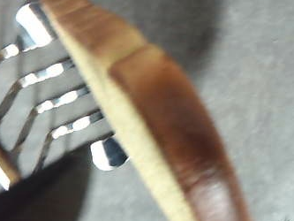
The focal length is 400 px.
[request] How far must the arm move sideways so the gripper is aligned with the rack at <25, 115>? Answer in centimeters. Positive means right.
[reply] -10.8
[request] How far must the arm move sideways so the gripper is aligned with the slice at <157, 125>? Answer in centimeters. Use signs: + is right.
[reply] -1.2
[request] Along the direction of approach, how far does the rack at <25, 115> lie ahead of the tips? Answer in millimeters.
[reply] 101
